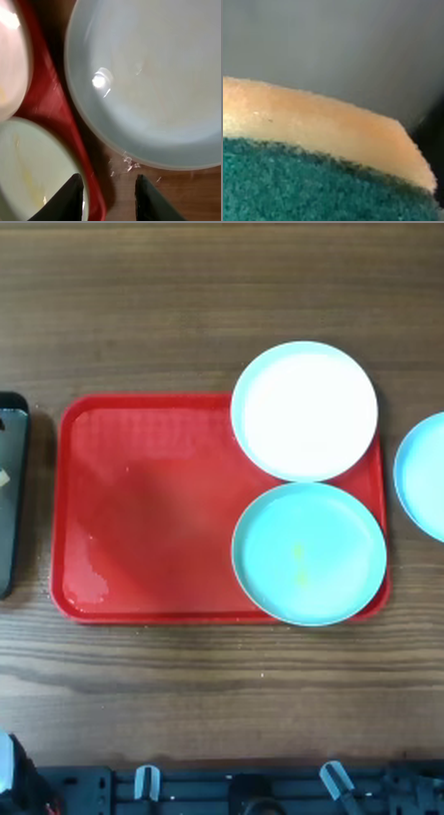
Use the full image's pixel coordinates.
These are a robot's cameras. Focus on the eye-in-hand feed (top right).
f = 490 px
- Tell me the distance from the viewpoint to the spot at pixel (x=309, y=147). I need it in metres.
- 0.081 metres.
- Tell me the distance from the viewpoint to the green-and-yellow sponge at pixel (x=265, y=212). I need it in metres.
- 0.080 metres.
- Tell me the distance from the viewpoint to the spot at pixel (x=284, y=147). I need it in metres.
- 0.080 metres.
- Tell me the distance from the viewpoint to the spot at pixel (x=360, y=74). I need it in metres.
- 0.179 metres.
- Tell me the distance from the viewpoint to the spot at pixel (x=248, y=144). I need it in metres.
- 0.079 metres.
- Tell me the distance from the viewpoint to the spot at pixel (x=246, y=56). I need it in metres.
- 0.172 metres.
